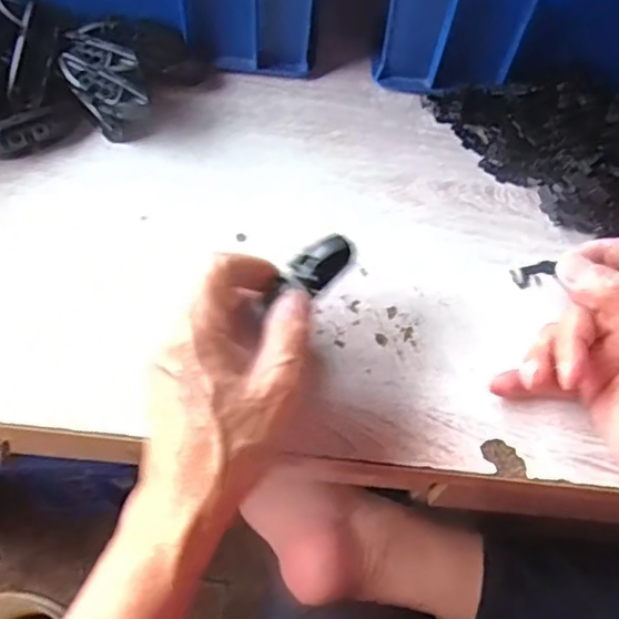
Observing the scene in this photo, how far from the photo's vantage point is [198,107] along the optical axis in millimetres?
478

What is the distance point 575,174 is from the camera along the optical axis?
43.6 cm

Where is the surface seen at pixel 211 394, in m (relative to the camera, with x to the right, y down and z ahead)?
(-0.044, 0.038, 0.296)

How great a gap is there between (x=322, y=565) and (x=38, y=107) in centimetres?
38.1

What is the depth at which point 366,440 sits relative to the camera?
1.216 ft

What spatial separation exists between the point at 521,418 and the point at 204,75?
0.326 m

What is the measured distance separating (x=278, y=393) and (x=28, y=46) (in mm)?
302

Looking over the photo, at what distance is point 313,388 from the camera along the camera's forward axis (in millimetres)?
380

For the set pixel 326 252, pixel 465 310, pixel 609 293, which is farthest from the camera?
pixel 465 310

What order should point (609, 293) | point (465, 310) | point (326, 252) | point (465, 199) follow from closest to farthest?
point (609, 293) < point (326, 252) < point (465, 310) < point (465, 199)

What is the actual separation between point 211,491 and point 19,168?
278mm

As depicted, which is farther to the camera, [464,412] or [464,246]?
[464,246]

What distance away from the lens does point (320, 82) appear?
0.500m

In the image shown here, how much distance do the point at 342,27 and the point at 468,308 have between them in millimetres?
246

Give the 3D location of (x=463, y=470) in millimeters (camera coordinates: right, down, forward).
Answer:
(86, 90, 366)

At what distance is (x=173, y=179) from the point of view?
44.5 cm

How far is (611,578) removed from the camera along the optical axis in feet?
1.627

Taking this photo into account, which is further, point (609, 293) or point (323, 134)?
point (323, 134)

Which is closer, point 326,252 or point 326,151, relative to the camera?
point 326,252

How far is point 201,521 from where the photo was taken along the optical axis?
0.285 metres

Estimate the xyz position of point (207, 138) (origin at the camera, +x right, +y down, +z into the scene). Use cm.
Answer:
(-7.2, -12.2, 46.7)

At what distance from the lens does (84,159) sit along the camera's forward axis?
1.482 ft

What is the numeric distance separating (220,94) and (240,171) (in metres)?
0.074
